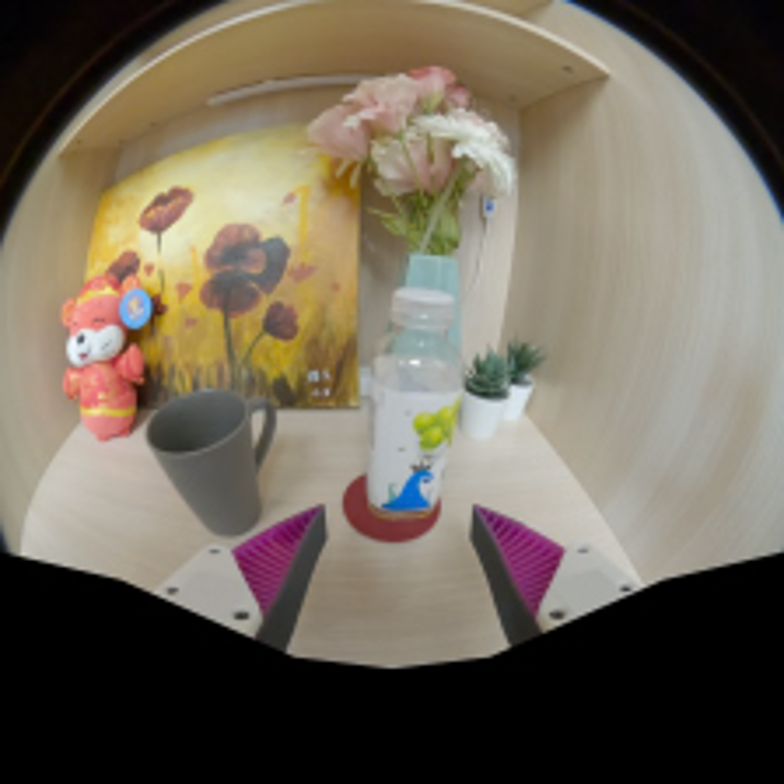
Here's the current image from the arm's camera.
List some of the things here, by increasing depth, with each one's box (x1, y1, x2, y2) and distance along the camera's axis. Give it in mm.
- clear plastic bottle: [368, 287, 462, 518], 185 mm
- gray mug: [147, 388, 276, 536], 230 mm
- red round coaster: [343, 476, 441, 542], 252 mm
- light blue vase: [406, 252, 462, 350], 291 mm
- yellow flower painting: [88, 126, 360, 410], 319 mm
- small potted succulent: [462, 350, 511, 441], 339 mm
- small potted succulent: [504, 340, 546, 420], 369 mm

